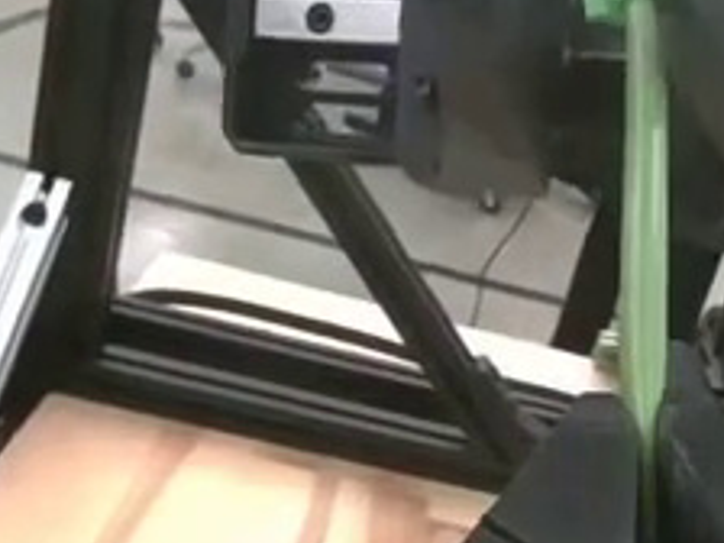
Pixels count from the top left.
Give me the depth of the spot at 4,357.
Approx. 18.2 inches

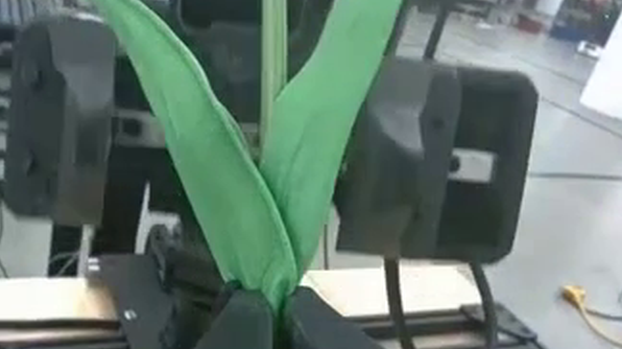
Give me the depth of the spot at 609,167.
Approx. 179.0 inches

